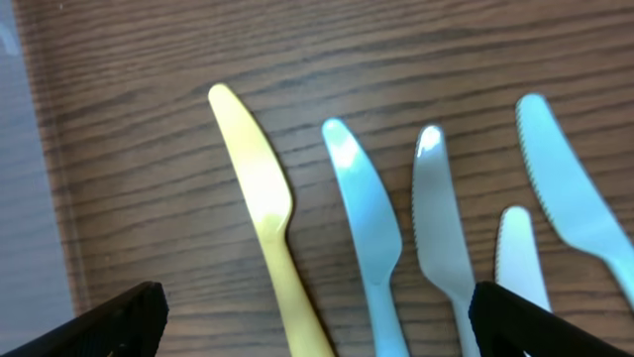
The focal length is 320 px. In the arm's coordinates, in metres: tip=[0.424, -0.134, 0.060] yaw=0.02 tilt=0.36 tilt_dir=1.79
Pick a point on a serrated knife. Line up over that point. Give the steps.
Serrated knife: at (377, 239)
Where the gripper would land: (324, 236)
Error right in the picture ≈ 0.026 m
Error up in the picture ≈ 0.000 m
Picture right, in the arm's axes = (cos(yaw), sin(yaw)) = (cos(0.02), sin(0.02)) = (1.000, 0.020)
Picture up, in the arm's axes = (-sin(yaw), cos(yaw)) = (-0.020, 1.000)
Move = error right × picture right + error up × picture up = 0.026 × (1.000, 0.020) + 0.000 × (-0.020, 1.000) = (0.026, 0.001) m
New position = tip + move = (0.424, -0.134) + (0.026, 0.001) = (0.450, -0.133) m
Distance to move = √(0.026² + 0.001²) = 0.026 m
Lined up before the move (within 0.02 m)? 0.026 ≥ 0.02, so no
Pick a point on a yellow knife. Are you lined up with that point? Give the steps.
Yellow knife: at (256, 165)
Where the gripper would land: (324, 236)
Error right in the picture ≈ -0.034 m
Error up in the picture ≈ 0.036 m
Picture right, in the arm's axes = (cos(yaw), sin(yaw)) = (cos(0.02), sin(0.02)) = (1.000, 0.020)
Picture up, in the arm's axes = (-sin(yaw), cos(yaw)) = (-0.020, 1.000)
Move = error right × picture right + error up × picture up = -0.034 × (1.000, 0.020) + 0.036 × (-0.020, 1.000) = (-0.035, 0.035) m
New position = tip + move = (0.424, -0.134) + (-0.035, 0.035) = (0.389, -0.099) m
Distance to move = √((-0.035)² + 0.035²) = 0.049 m
Lined up (within 0.02 m)? 0.049 ≥ 0.02, so no
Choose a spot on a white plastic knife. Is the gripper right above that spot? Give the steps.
White plastic knife: at (518, 269)
Where the gripper would land: (324, 236)
Error right in the picture ≈ 0.094 m
Error up in the picture ≈ -0.013 m
Picture right, in the arm's axes = (cos(yaw), sin(yaw)) = (cos(0.02), sin(0.02)) = (1.000, 0.020)
Picture up, in the arm's axes = (-sin(yaw), cos(yaw)) = (-0.020, 1.000)
Move = error right × picture right + error up × picture up = 0.094 × (1.000, 0.020) + (-0.013) × (-0.020, 1.000) = (0.094, -0.011) m
New position = tip + move = (0.424, -0.134) + (0.094, -0.011) = (0.518, -0.145) m
Distance to move = √(0.094² + (-0.011)²) = 0.095 m
Lined up (within 0.02 m)? 0.095 ≥ 0.02, so no
